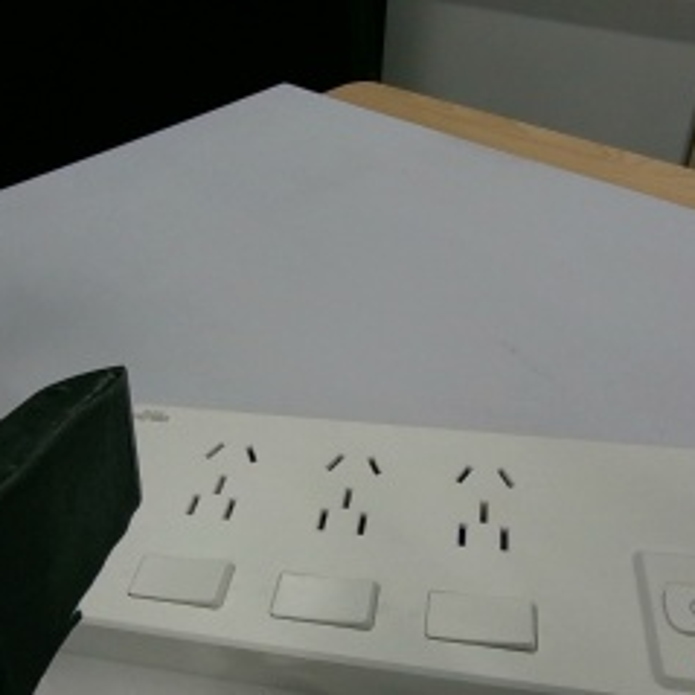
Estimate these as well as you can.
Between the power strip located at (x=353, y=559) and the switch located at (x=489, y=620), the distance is 0.04 m.
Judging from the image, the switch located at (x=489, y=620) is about 0.03 m long.
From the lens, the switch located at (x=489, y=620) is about 0.17 m away.
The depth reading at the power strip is 0.19 m.
